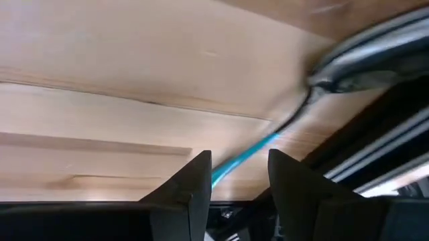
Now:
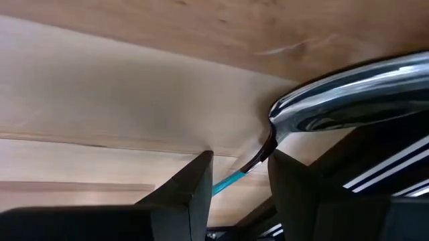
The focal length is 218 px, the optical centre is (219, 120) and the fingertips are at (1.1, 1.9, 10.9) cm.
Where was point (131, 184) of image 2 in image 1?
[170, 147]
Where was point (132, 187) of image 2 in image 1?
[171, 151]
